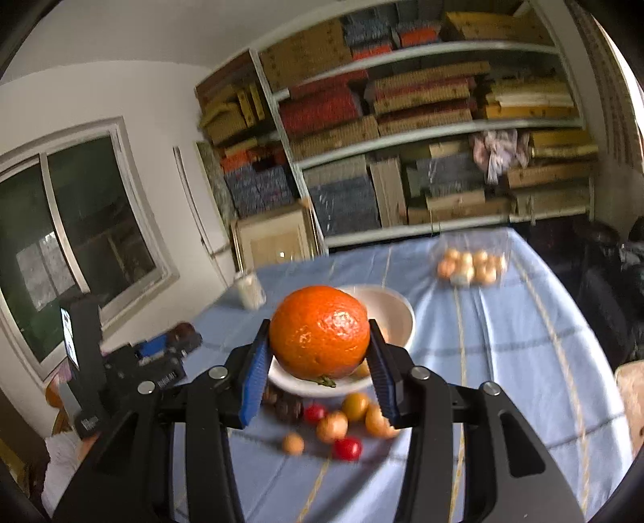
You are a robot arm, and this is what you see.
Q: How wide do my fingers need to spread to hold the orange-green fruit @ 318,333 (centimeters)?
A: 4.3 centimetres.
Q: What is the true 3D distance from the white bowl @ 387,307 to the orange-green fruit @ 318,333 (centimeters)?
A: 35.5 centimetres.
